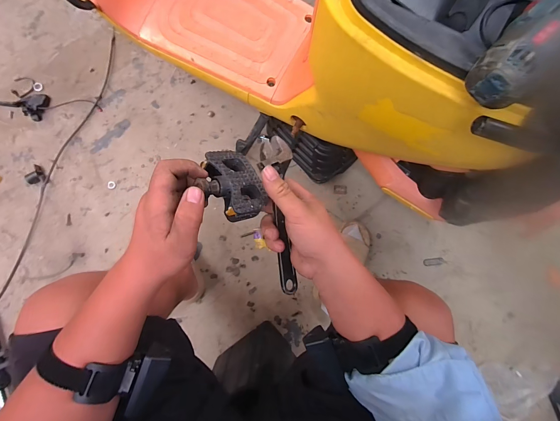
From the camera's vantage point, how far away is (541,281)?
1102mm

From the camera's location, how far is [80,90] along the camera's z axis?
0.91m

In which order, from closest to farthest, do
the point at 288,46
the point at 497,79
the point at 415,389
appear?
the point at 497,79 → the point at 415,389 → the point at 288,46

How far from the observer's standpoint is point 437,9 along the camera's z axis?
12.47 inches

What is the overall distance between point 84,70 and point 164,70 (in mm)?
250

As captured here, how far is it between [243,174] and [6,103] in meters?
1.01

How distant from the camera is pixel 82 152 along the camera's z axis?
0.89m

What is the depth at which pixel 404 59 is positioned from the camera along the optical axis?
11.84 inches

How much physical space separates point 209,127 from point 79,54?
0.48 metres

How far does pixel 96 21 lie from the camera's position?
93.7 cm

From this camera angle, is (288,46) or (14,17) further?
(14,17)

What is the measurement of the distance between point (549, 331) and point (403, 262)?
72.6 cm

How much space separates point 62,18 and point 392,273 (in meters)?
1.41

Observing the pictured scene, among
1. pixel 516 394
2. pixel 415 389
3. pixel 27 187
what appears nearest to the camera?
pixel 415 389

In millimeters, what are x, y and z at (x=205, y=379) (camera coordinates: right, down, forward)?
(-113, 257, 425)

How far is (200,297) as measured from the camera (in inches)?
34.77

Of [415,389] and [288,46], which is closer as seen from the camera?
[415,389]

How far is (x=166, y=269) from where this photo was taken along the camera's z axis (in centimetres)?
27.4

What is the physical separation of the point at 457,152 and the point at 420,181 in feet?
0.92

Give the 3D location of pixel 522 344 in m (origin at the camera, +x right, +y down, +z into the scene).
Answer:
(0.998, 0.552, 1.153)

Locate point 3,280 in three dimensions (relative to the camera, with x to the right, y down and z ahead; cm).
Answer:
(-80.9, 20.5, 82.0)

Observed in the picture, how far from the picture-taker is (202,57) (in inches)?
24.97

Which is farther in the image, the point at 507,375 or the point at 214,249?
the point at 507,375
